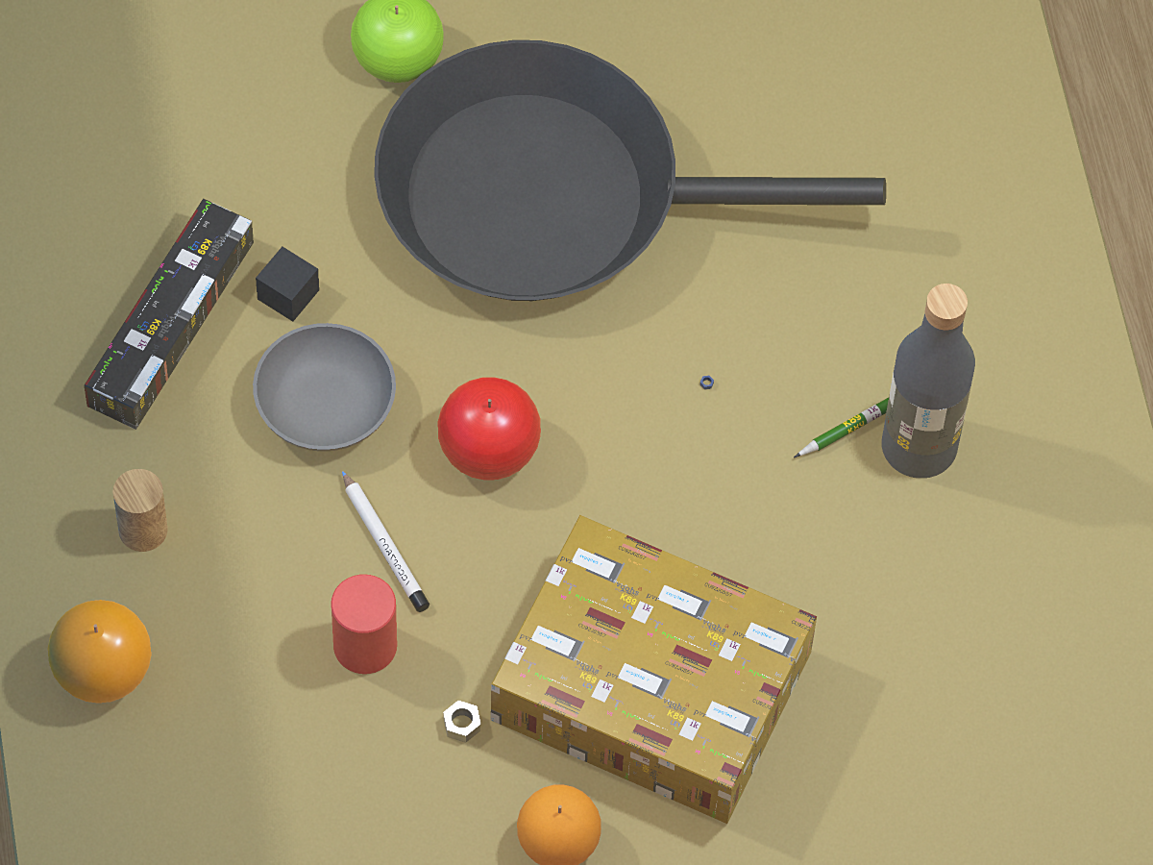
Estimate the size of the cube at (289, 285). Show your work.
Real span ≈ 4.5 cm
Edges: (263, 268), (311, 299)
Span in the image = √((311 - 263)² + (299 - 268)²) = 57 px
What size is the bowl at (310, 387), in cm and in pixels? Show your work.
Real span ≈ 11.1 cm
Edges: (253, 387), (395, 387)
Span in the image = 395 - 253 = 142 px
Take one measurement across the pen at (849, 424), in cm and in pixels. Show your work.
Real span ≈ 8.6 cm
Edges: (793, 457), (887, 404)
Span in the image = √((887 - 793)² + (457 - 404)²) = 108 px
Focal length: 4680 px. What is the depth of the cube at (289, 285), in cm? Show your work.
Depth = focal length × real span / span in the image = 4680 × 4.5 / 57 = 369.5 cm
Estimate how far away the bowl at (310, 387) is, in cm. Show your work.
Depth = focal length × real span / span in the image = 4680 × 11.1 / 142 = 365.8 cm
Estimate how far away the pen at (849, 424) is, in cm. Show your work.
Depth = focal length × real span / span in the image = 4680 × 8.6 / 108 = 372.7 cm
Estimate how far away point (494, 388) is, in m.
3.594
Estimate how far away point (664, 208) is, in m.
3.703
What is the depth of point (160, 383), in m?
3.658
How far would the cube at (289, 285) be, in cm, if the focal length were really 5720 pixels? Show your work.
Depth = focal length × real span / span in the image = 5720 × 4.5 / 57 = 451.6 cm
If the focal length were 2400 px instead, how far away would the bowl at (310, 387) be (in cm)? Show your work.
Depth = focal length × real span / span in the image = 2400 × 11.1 / 142 = 187.6 cm
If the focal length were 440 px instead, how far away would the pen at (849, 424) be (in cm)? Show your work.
Depth = focal length × real span / span in the image = 440 × 8.6 / 108 = 35.0 cm
